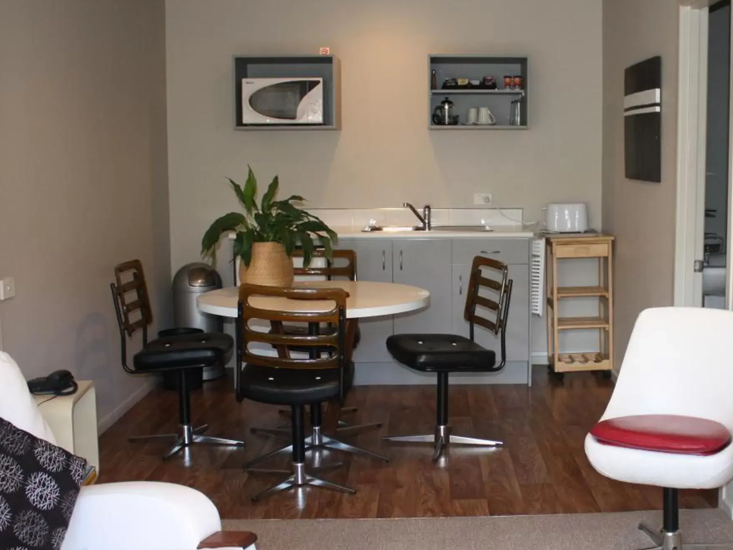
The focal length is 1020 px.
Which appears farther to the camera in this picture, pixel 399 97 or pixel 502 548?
pixel 399 97

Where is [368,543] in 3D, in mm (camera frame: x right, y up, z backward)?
(8, -996, -3797)

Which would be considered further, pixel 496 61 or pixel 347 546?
pixel 496 61

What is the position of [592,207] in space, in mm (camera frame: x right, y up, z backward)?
(1548, 465, -6916)

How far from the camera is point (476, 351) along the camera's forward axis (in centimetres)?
481

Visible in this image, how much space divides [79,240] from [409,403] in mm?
2017

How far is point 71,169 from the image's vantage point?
5.25 meters

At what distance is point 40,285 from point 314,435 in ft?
4.68

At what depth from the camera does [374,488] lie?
4.43 meters

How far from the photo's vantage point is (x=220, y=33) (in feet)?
22.9

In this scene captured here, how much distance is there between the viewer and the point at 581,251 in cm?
634

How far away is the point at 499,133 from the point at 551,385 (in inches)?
70.0

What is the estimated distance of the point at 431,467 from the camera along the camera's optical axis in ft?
15.4

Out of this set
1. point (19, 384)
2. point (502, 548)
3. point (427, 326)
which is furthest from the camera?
point (427, 326)

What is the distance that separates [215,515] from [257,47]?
4.67 m

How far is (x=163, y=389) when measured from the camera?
254 inches

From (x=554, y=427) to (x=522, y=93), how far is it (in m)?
2.48

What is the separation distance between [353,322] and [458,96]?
239 centimetres

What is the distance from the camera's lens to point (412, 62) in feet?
22.7

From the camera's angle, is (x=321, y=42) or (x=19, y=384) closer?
(x=19, y=384)

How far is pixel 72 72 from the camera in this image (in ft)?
17.4

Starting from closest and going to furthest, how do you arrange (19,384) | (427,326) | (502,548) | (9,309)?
(19,384), (502,548), (9,309), (427,326)

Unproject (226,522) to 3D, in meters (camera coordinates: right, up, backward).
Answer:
(-0.55, -0.97, -4.08)
